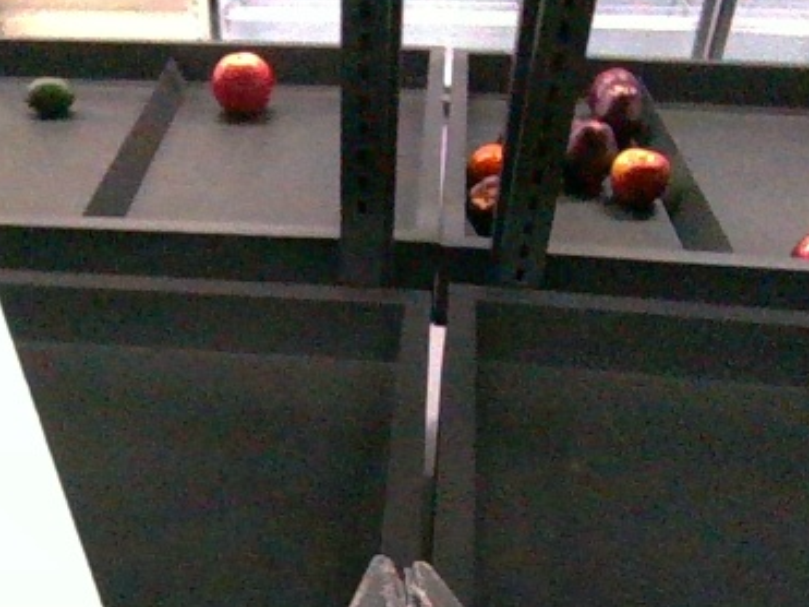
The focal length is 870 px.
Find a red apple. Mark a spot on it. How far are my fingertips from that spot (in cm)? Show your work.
Where the fingertips would meet: at (395, 592), depth: about 10.0 cm
Red apple: at (243, 79), depth: about 130.7 cm
Forward = object depth - fingertip depth = 130.7 - 10.0 = 120.7 cm
Right of the fingertips: about -13.5 cm
Down from the fingertips: about -50.1 cm
Total distance = sqrt(forward^2 + right^2 + down^2) = sqrt(120.7^2 + (-13.5)^2 + (-50.1)^2) = 131.4 cm
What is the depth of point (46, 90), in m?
1.310
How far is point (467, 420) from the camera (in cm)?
68.2
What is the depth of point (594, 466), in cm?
72.5
